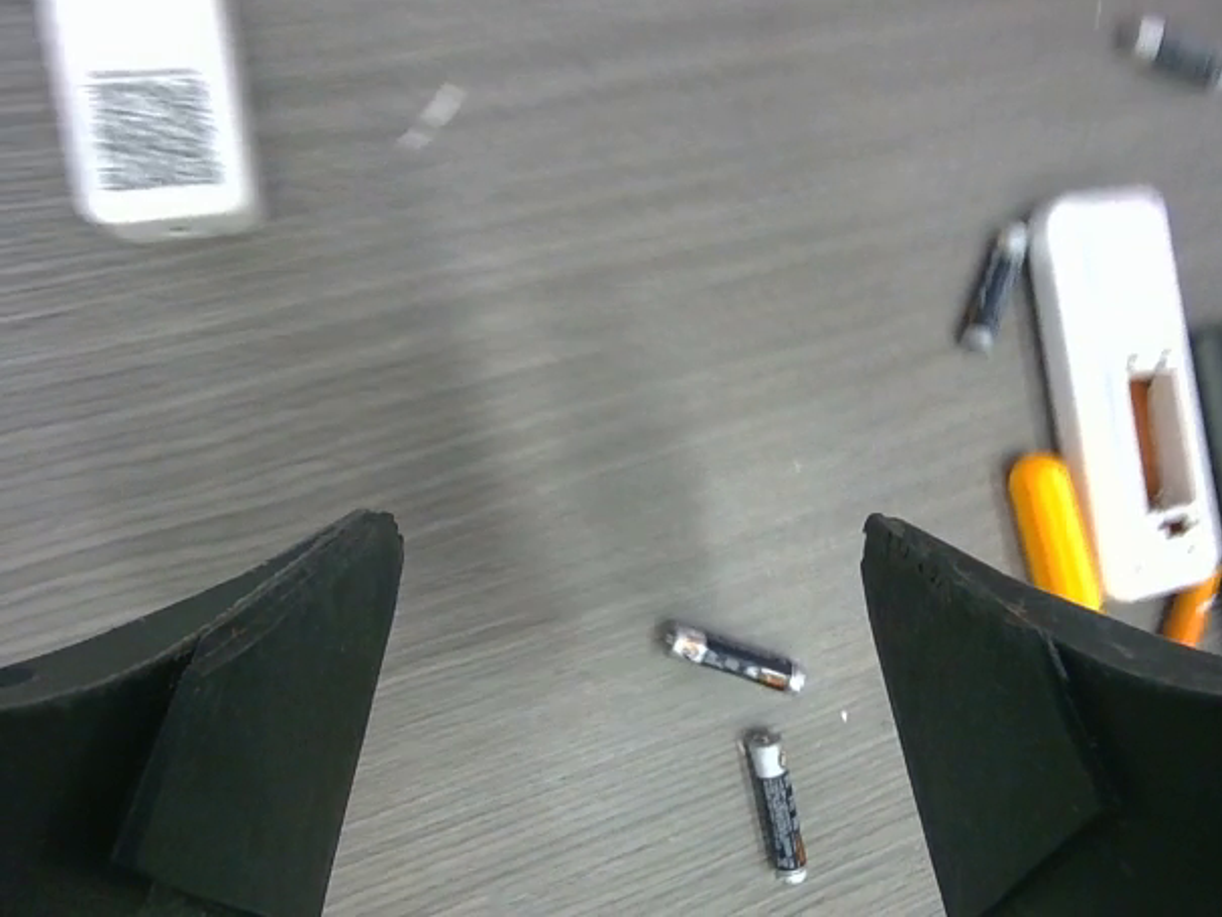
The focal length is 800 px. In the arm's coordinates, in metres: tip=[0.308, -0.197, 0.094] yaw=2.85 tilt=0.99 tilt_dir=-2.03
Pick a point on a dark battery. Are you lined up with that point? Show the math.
Dark battery: at (693, 645)
Where the gripper would land, going straight down: (566, 525)
Gap right in the picture ≈ 0.035 m
Gap up in the picture ≈ -0.034 m
Picture right, in the arm's axes = (cos(yaw), sin(yaw)) = (cos(2.85), sin(2.85)) = (-0.958, 0.287)
Picture up, in the arm's axes = (-sin(yaw), cos(yaw)) = (-0.287, -0.958)
Move = gap right * picture right + gap up * picture up = 0.035 * (-0.958, 0.287) + (-0.034) * (-0.287, -0.958) = (-0.024, 0.043) m
New position = tip + move = (0.308, -0.197) + (-0.024, 0.043) = (0.284, -0.154) m
Distance to move = sqrt((-0.024)^2 + 0.043^2) = 0.049 m
Lined up (within 0.02 m)? 0.049 >= 0.02, so no
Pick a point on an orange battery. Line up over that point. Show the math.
Orange battery: at (1047, 514)
Where the gripper would land, going straight down: (566, 525)
Gap right in the picture ≈ 0.149 m
Gap up in the picture ≈ 0.003 m
Picture right, in the arm's axes = (cos(yaw), sin(yaw)) = (cos(2.85), sin(2.85)) = (-0.958, 0.287)
Picture up, in the arm's axes = (-sin(yaw), cos(yaw)) = (-0.287, -0.958)
Move = gap right * picture right + gap up * picture up = 0.149 * (-0.958, 0.287) + 0.003 * (-0.287, -0.958) = (-0.144, 0.040) m
New position = tip + move = (0.308, -0.197) + (-0.144, 0.040) = (0.164, -0.157) m
Distance to move = sqrt((-0.144)^2 + 0.040^2) = 0.149 m
Lined up before the move (within 0.02 m)? 0.149 >= 0.02, so no
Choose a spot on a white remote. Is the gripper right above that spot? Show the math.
White remote: at (136, 29)
Where the gripper would land, going straight down: (566, 525)
Gap right in the picture ≈ -0.107 m
Gap up in the picture ≈ 0.115 m
Picture right, in the arm's axes = (cos(yaw), sin(yaw)) = (cos(2.85), sin(2.85)) = (-0.958, 0.287)
Picture up, in the arm's axes = (-sin(yaw), cos(yaw)) = (-0.287, -0.958)
Move = gap right * picture right + gap up * picture up = -0.107 * (-0.958, 0.287) + 0.115 * (-0.287, -0.958) = (0.070, -0.141) m
New position = tip + move = (0.308, -0.197) + (0.070, -0.141) = (0.378, -0.338) m
Distance to move = sqrt(0.070^2 + (-0.141)^2) = 0.157 m
Lined up (within 0.02 m)? 0.157 >= 0.02, so no
